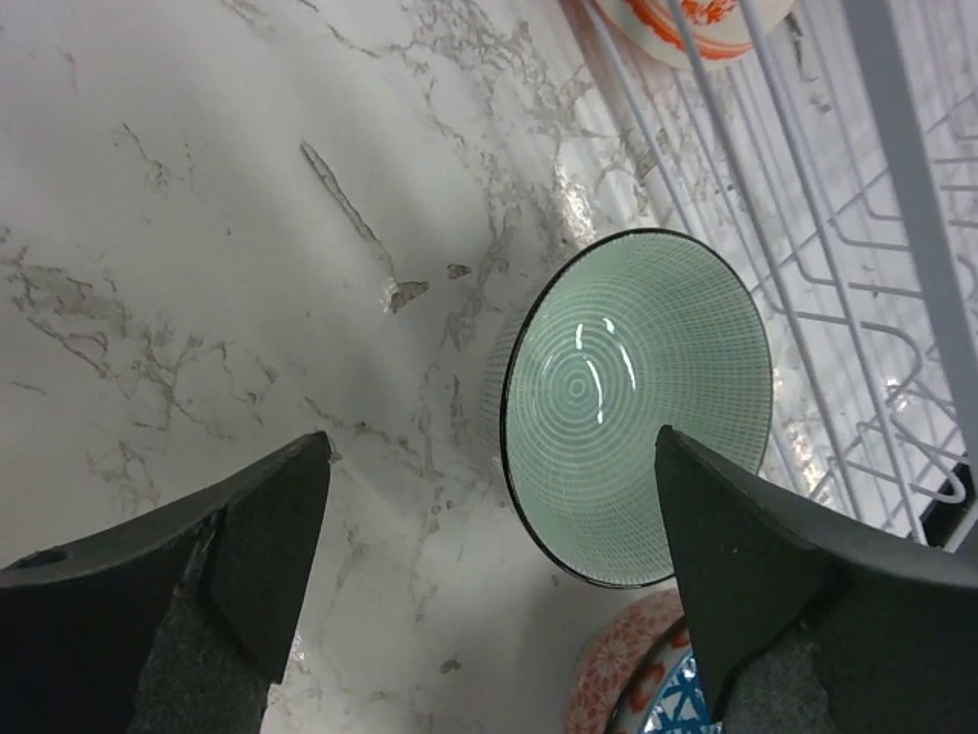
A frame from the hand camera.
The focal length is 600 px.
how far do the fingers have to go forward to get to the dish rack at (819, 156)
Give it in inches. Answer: approximately 8.0 inches
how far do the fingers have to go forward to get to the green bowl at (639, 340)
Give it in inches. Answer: approximately 3.0 inches
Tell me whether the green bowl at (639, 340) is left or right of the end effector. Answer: right
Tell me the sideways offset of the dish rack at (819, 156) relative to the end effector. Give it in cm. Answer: right 17.1 centimetres
